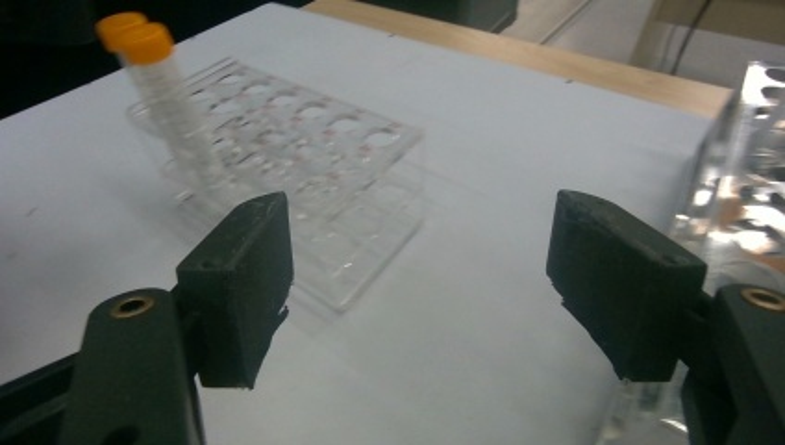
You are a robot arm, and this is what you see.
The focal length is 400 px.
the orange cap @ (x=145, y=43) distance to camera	18.6 centimeters.
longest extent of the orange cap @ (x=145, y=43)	2.2 centimeters.
